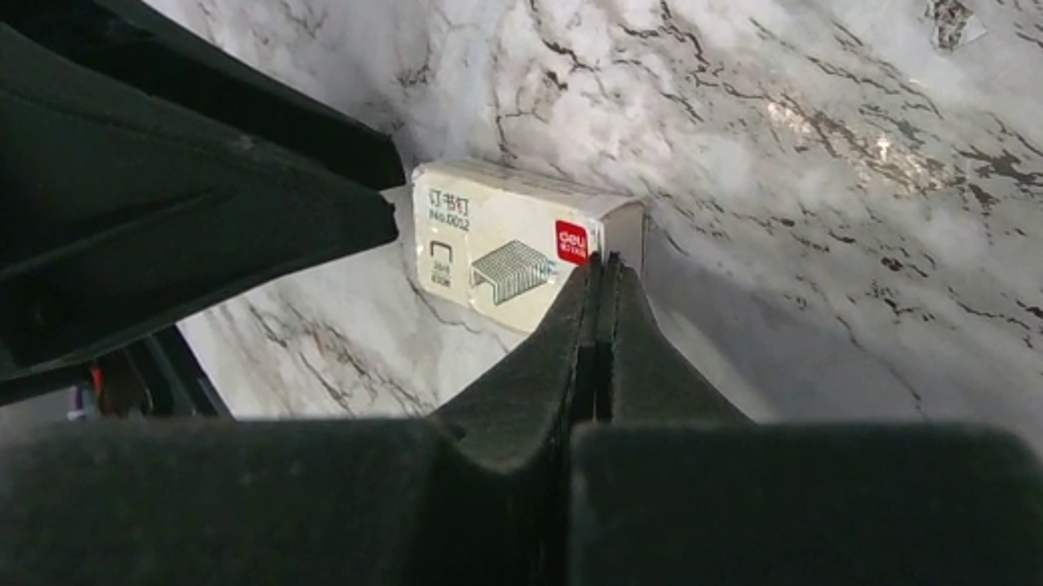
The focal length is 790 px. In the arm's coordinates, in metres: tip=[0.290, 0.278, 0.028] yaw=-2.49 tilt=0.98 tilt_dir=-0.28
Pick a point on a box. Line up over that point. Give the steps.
Box: pixel (502, 233)
Where the gripper would land: (654, 272)
Offset right in the image ≈ -0.027 m
Offset up in the image ≈ 0.007 m
Image right, in the arm's axes = (cos(yaw), sin(yaw)) = (cos(-2.49), sin(-2.49)) = (-0.795, -0.606)
Image up, in the arm's axes = (-sin(yaw), cos(yaw)) = (0.606, -0.795)
Move = offset right × image right + offset up × image up = -0.027 × (-0.795, -0.606) + 0.007 × (0.606, -0.795) = (0.026, 0.011) m
New position = tip + move = (0.290, 0.278) + (0.026, 0.011) = (0.316, 0.289) m
Distance to move = √(0.026² + 0.011²) = 0.028 m
Lined up before the move (within 0.02 m)? 0.028 ≥ 0.02, so no
